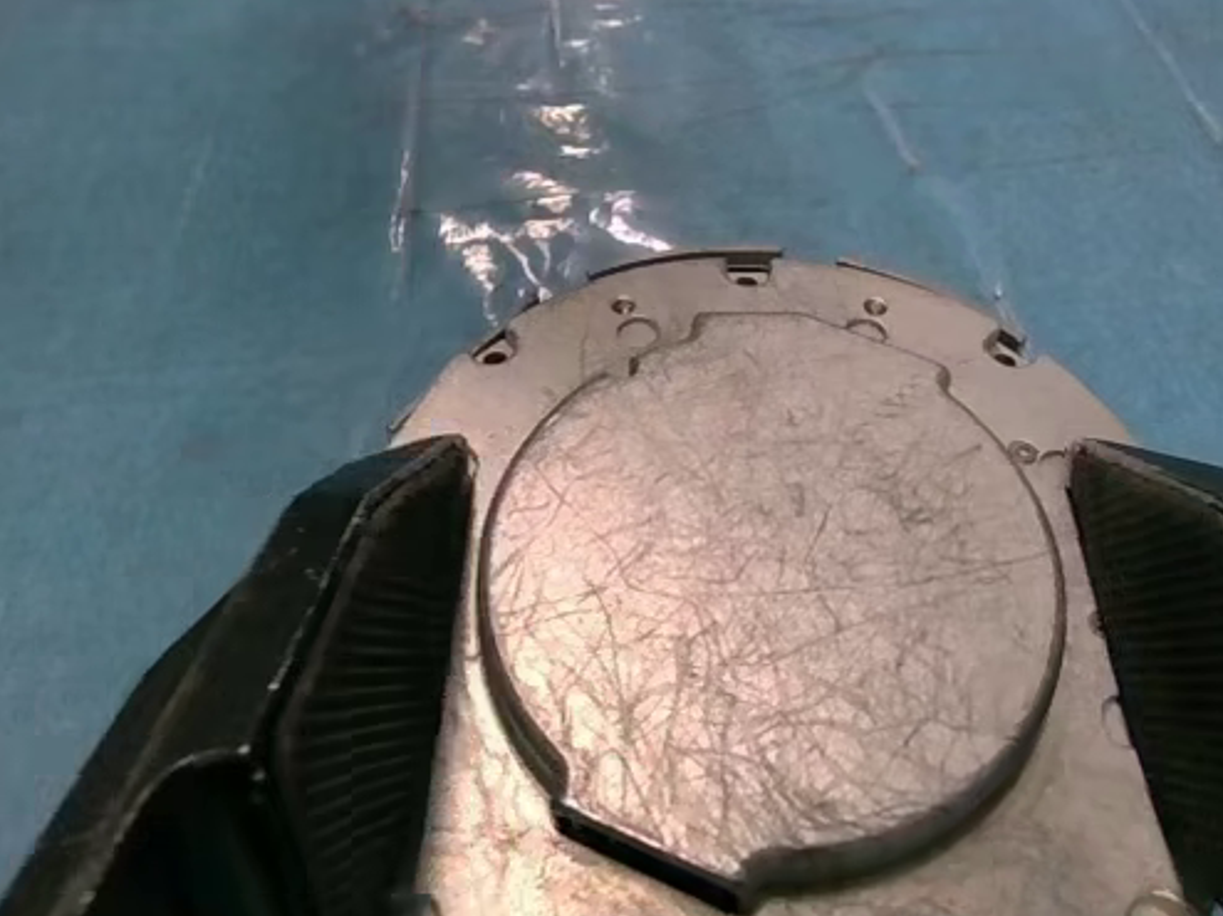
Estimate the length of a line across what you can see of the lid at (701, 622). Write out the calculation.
True size ≈ 5.9 cm
Edge pixels: (464, 634), (1089, 603)
Apparent size = √((1089 - 464)² + (634 - 603)²) = 626 px
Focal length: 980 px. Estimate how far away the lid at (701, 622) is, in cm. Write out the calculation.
Distance = focal length × true size / apparent size = 980 × 5.9 / 626 = 9.2 cm
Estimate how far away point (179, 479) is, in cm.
15.3
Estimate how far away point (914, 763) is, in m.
0.08
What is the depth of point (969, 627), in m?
0.09
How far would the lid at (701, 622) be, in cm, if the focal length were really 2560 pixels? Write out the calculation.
Distance = focal length × true size / apparent size = 2560 × 5.9 / 626 = 24.1 cm
